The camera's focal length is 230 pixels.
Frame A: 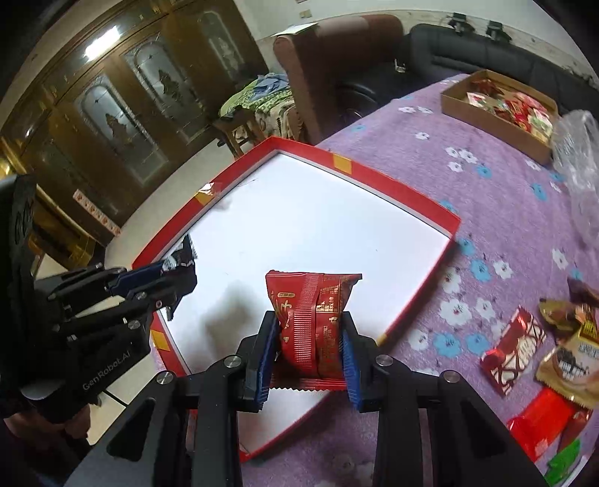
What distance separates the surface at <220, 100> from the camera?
The estimated depth of the surface at <220, 100> from the camera is 233.7cm.
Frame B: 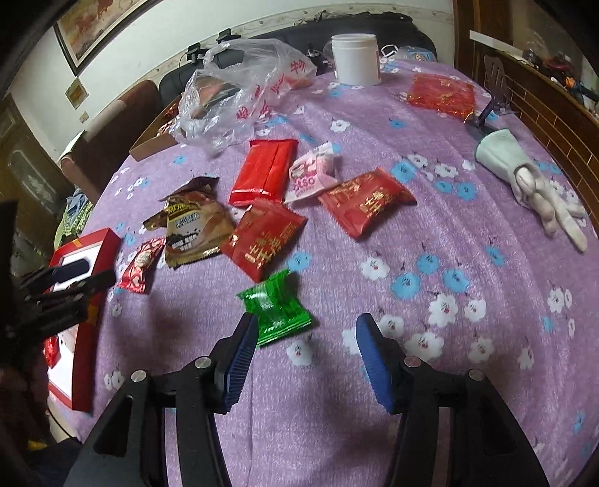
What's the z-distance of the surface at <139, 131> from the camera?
Measured from the camera, the surface at <139, 131> is 112.0cm away.
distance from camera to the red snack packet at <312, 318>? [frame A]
From the lens, the red snack packet at <312, 318> is about 9.8cm away.
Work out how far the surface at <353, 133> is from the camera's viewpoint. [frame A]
The camera depth at the surface at <353, 133> is 28.9cm.
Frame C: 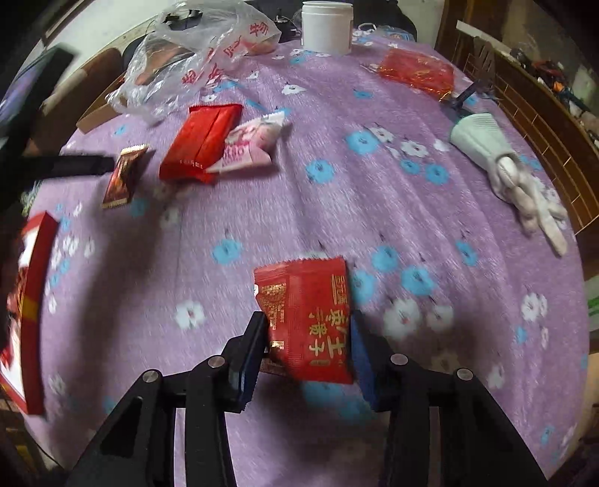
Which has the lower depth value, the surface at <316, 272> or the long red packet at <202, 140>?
Comparing the surface at <316, 272> with the long red packet at <202, 140>, the nearer to the camera is the surface at <316, 272>.
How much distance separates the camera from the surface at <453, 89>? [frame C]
The surface at <453, 89> lies at roughly 20.7cm from the camera.
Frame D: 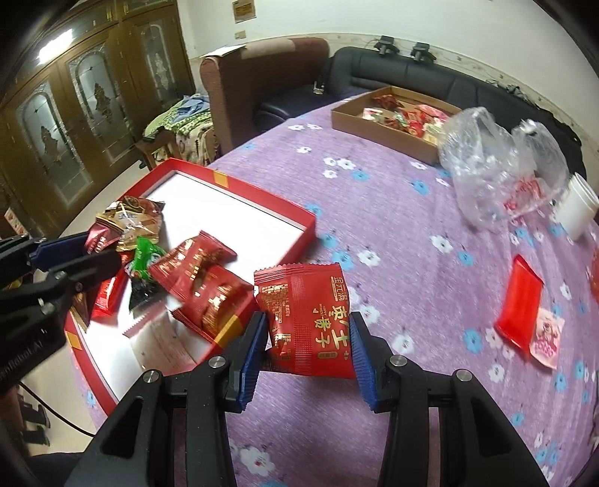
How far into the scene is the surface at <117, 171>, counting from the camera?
The surface at <117, 171> lies at roughly 198.1cm from the camera.
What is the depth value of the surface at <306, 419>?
Looking through the camera, the surface at <306, 419> is about 13.6cm away.
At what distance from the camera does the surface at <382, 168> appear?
The z-distance from the camera to the surface at <382, 168> is 29.2cm.
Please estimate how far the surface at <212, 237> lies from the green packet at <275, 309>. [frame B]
The segment joining the surface at <212, 237> and the green packet at <275, 309> has a length of 9.5cm.
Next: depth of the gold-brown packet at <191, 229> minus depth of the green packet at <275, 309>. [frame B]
Compared with the green packet at <275, 309>, the gold-brown packet at <191, 229> is farther from the lens by 4.1cm.
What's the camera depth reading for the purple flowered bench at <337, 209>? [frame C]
In camera coordinates, the purple flowered bench at <337, 209> has a depth of 15.1cm.
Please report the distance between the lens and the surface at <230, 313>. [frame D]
From where the picture was taken, the surface at <230, 313> is about 16.0cm away.
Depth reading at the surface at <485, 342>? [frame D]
From where the picture was taken, the surface at <485, 342> is about 15.2cm away.
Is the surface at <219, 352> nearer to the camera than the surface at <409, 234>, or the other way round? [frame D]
Of the surface at <409, 234> and the surface at <219, 352>, the shallower in depth is the surface at <219, 352>.
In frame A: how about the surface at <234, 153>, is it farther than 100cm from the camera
yes
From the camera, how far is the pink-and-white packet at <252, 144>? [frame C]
The pink-and-white packet at <252, 144> lies at roughly 14.9cm from the camera.
